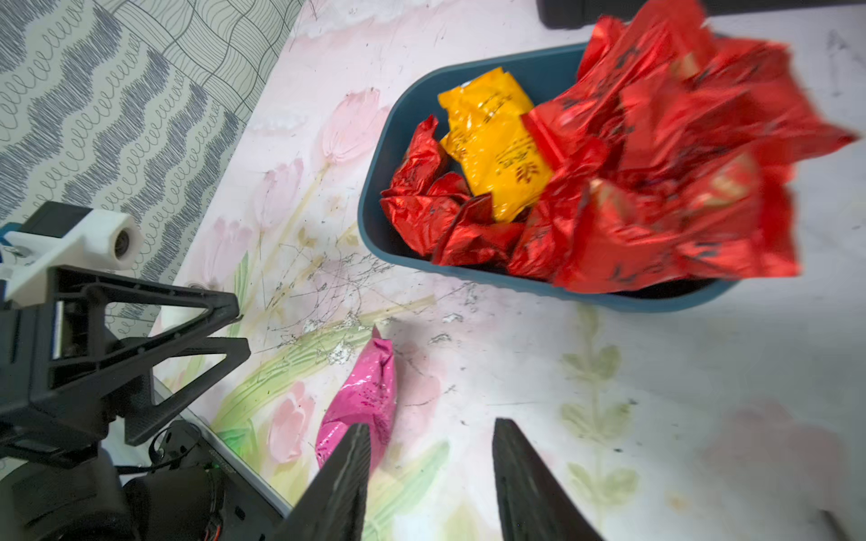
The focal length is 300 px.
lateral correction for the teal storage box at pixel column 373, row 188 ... Left
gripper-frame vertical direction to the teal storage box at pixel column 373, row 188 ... Up
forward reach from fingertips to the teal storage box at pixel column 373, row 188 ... 19.3cm
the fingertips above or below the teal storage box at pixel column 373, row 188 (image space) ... Below
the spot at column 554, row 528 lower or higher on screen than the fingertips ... Lower
